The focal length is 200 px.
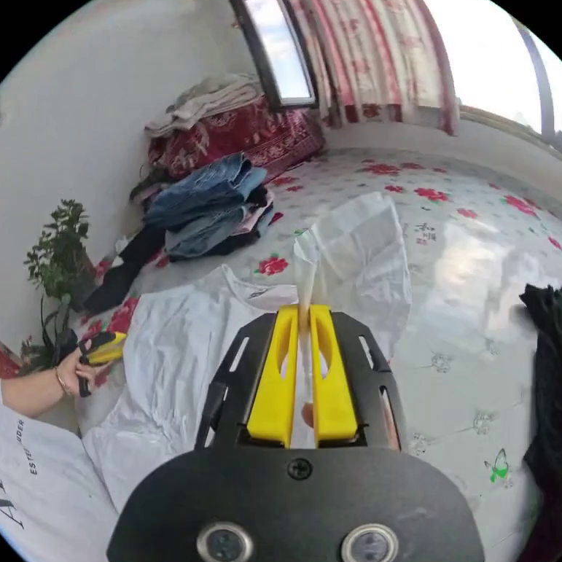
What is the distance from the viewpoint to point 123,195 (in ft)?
4.326

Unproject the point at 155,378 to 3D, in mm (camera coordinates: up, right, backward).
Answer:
(-250, -342, -451)

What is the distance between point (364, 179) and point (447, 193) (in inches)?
19.68

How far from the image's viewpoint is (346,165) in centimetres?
140.3

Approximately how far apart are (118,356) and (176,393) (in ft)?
1.101

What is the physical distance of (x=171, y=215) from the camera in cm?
71.4

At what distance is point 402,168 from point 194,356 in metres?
1.621

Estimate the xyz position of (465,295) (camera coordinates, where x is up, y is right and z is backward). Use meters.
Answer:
(-0.020, 0.491, -0.414)

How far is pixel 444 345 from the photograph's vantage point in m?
0.343

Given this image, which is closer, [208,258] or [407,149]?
[208,258]

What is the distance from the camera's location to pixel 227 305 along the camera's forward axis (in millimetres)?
596

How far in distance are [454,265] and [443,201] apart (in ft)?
1.758

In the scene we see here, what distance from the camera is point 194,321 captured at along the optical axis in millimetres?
558

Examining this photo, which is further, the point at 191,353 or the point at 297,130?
the point at 297,130

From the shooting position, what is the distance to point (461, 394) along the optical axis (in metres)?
0.259

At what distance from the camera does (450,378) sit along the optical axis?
0.290m

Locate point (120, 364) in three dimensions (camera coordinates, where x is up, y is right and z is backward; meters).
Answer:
(-0.262, -0.553, -0.536)

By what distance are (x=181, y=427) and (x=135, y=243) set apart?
123.9cm

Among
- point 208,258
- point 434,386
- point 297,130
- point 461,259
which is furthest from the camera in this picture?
point 297,130

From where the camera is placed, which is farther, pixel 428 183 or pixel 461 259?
pixel 428 183

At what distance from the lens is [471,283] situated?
0.435 m

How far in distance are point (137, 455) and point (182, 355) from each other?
0.946 ft

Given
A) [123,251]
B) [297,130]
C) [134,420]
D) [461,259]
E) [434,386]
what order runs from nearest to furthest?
[434,386], [134,420], [461,259], [123,251], [297,130]
